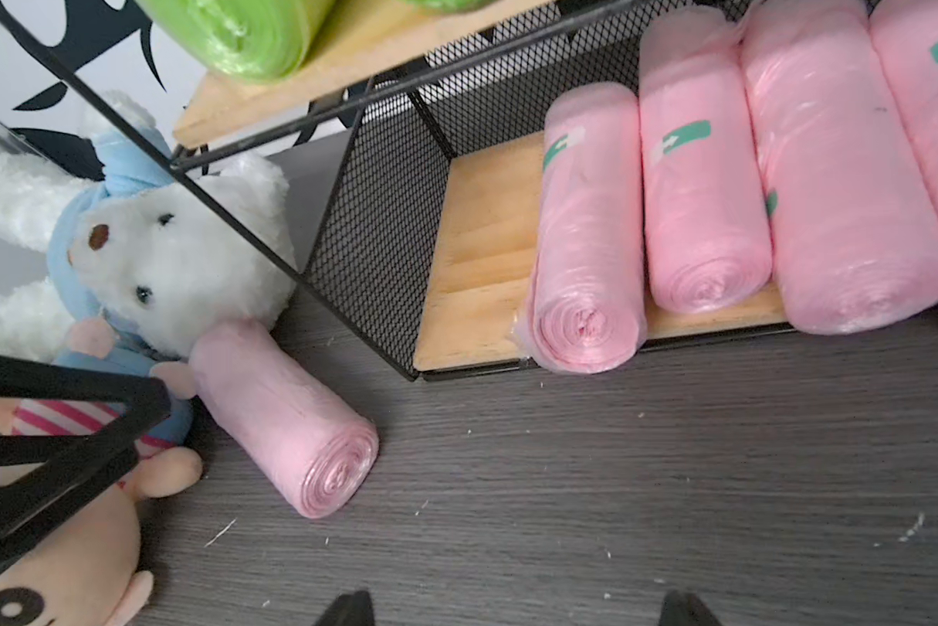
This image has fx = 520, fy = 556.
**Do you disagree or agree: the gripper isn't to the right of the pale pink roll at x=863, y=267 in the wrist camera image.**
agree

**Measuring the gap starting at the pale pink roll and ending at the gripper, which direction would the ruler point, from the camera's view, left or right?**
left

